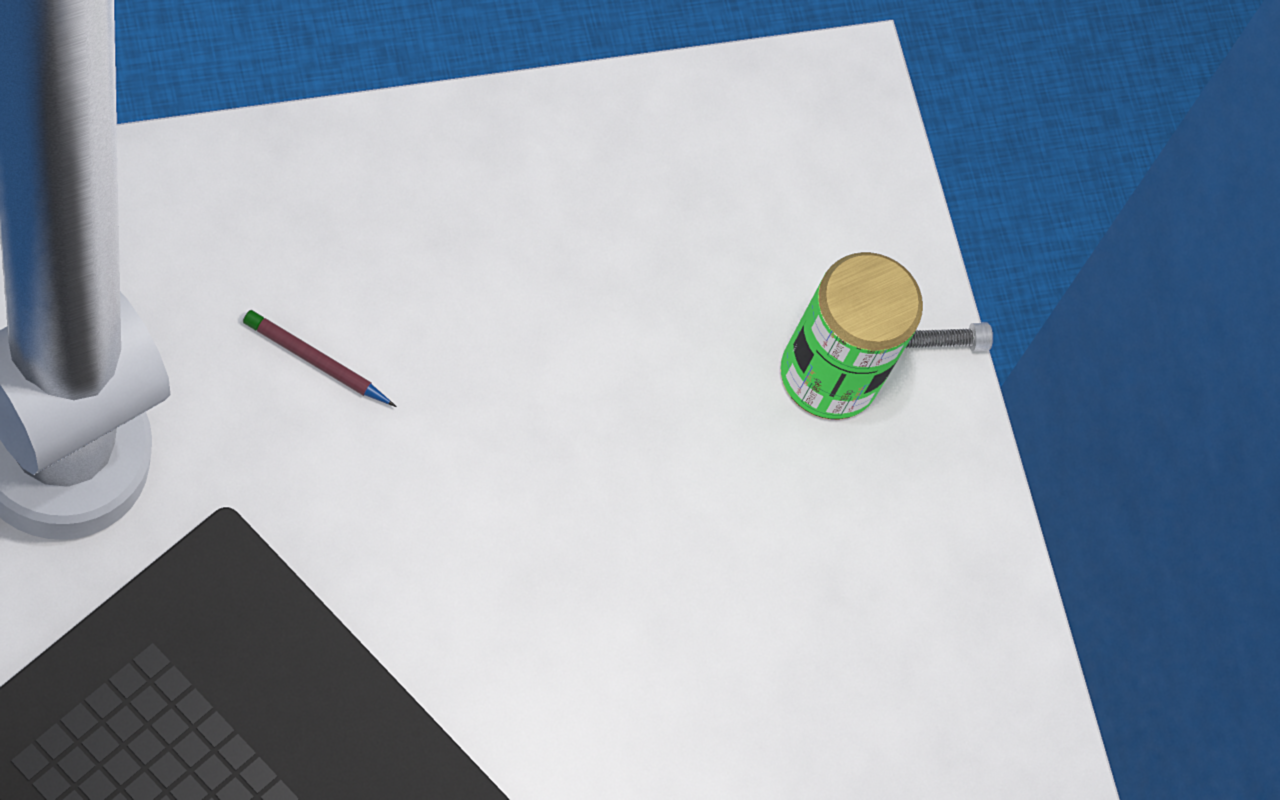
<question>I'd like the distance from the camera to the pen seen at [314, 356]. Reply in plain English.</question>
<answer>That's 2.28 meters.</answer>
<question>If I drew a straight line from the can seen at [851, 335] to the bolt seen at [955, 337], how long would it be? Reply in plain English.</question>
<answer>Straight line: 0.15 meters.</answer>
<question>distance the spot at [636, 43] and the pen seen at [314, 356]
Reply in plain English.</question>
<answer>Around 1.24 meters, point to point.</answer>
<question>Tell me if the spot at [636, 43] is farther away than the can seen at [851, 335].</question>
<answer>yes</answer>
